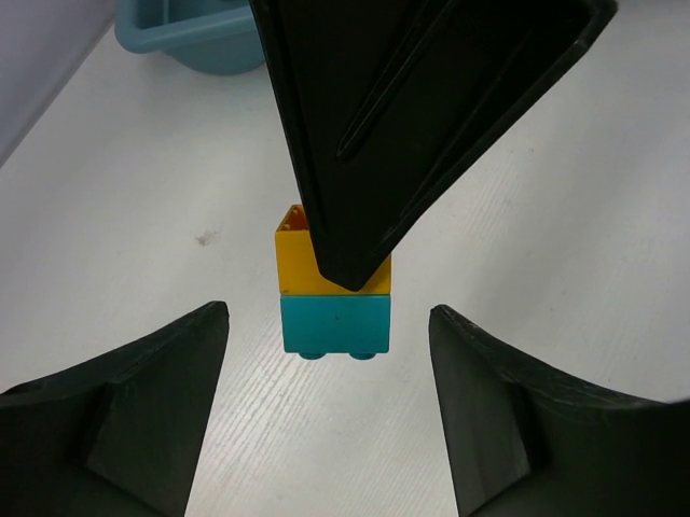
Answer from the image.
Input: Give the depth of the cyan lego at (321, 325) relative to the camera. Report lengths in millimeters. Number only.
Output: 122
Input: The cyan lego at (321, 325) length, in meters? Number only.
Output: 0.031
